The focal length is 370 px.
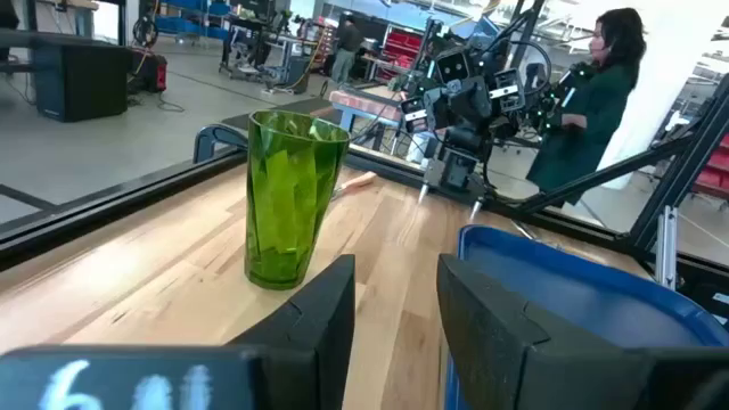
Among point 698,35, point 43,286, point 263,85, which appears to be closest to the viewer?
point 43,286

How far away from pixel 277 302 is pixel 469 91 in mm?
391

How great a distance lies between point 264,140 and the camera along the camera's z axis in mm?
298

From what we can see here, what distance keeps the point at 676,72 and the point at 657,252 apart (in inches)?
174.81

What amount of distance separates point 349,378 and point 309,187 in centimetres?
15.9

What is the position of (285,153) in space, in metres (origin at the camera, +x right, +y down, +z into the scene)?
(-0.066, -0.044, 0.297)

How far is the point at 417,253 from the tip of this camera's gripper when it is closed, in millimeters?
402

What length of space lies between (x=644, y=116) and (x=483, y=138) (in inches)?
176.16

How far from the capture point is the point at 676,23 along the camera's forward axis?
3.685 meters

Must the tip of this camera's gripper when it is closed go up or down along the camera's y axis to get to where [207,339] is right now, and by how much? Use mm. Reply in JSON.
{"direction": "down", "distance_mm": 86}

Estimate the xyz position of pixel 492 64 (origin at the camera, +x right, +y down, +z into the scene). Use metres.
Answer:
(0.203, -0.232, 0.592)

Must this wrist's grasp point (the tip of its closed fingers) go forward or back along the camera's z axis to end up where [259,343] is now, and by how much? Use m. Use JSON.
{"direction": "back", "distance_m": 0.052}

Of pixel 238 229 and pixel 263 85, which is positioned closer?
pixel 238 229

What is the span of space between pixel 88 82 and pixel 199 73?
9.394 ft

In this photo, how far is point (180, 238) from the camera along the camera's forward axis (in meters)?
0.400

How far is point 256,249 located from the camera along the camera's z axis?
1.144 ft

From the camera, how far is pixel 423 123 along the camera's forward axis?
608 millimetres

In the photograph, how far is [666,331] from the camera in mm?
484

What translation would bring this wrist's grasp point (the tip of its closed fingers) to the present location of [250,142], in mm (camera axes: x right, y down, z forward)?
(-109, -74, 203)

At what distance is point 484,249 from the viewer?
571mm

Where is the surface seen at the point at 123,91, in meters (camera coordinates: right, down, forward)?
(-2.209, -1.057, 3.314)

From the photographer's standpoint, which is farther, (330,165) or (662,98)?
(662,98)

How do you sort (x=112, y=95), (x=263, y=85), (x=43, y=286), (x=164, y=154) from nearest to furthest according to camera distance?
(x=43, y=286) → (x=164, y=154) → (x=112, y=95) → (x=263, y=85)

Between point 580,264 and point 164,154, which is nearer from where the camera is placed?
point 580,264

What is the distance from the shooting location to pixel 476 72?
56.8cm

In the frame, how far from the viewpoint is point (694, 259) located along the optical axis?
0.722m

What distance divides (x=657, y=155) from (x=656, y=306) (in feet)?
0.895
